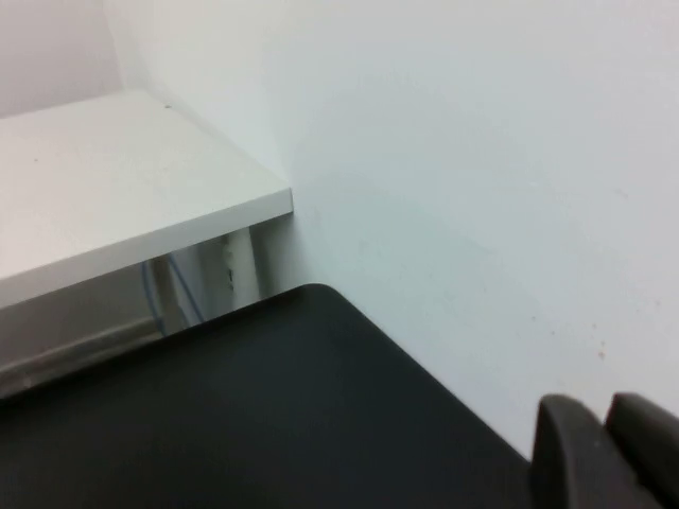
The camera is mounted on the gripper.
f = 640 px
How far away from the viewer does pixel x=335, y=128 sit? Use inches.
23.0 inches.

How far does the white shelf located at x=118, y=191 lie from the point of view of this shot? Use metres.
0.762 metres.

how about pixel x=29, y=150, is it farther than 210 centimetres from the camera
No.

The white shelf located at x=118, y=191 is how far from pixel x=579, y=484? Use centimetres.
74.4 centimetres.

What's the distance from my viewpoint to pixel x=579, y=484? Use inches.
3.3 inches.

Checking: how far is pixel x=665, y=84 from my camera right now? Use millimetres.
300 millimetres.

